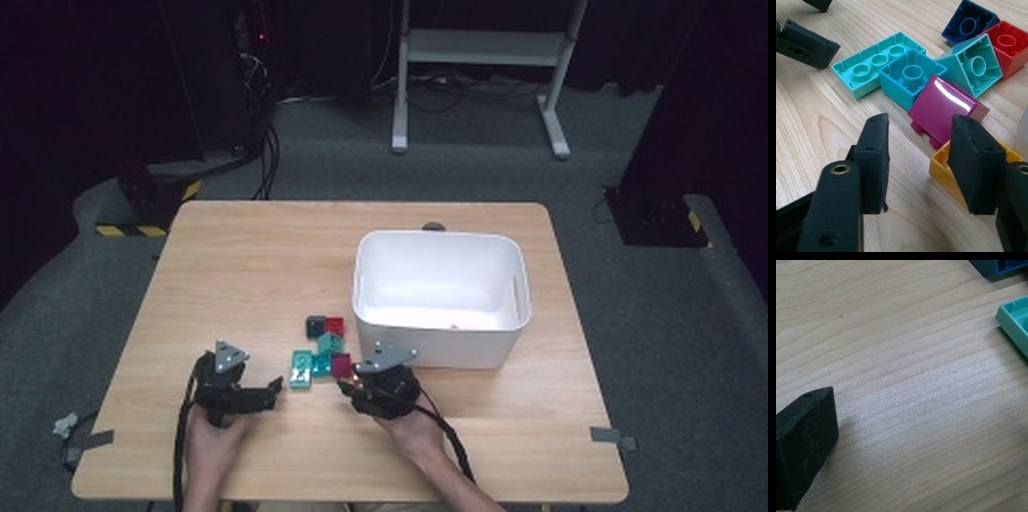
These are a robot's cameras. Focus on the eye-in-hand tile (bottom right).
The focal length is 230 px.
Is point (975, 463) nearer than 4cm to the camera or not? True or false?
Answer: False
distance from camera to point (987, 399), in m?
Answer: 0.106m
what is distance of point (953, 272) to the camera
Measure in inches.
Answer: 5.8in
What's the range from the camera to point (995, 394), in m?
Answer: 0.107m
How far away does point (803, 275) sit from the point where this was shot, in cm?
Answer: 15.1cm
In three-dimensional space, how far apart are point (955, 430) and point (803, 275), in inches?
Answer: 5.4in
